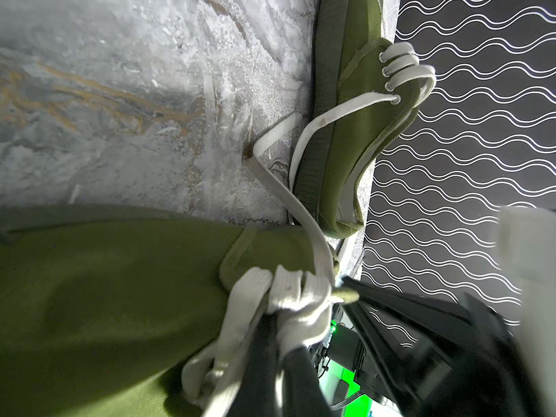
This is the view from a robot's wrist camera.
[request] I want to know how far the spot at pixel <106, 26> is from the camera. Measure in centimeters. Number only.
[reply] 8.6
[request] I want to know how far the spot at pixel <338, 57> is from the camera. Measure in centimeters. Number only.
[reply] 20.0
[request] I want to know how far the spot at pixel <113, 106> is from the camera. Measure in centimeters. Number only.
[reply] 9.4
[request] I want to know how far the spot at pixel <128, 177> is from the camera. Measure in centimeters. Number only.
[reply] 10.5
